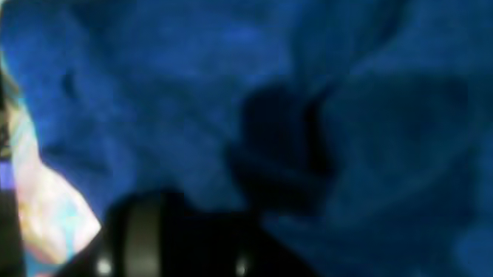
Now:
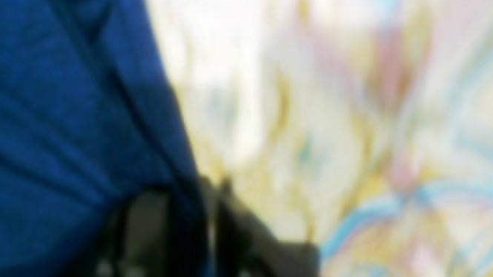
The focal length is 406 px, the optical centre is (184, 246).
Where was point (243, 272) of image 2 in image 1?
on the gripper
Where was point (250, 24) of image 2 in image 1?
out of view
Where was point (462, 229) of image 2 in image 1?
out of view
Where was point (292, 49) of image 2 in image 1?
out of view
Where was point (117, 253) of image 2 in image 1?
on the gripper
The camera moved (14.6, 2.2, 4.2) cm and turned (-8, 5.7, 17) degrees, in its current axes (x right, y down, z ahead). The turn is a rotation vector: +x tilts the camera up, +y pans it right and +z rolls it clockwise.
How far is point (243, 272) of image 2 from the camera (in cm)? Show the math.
Match in image 1: it moves with the camera, so can't triangulate
Depth ≈ 9.1 cm
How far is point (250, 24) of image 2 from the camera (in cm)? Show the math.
Match in image 1: out of view, so can't triangulate
Depth ≈ 9.9 cm
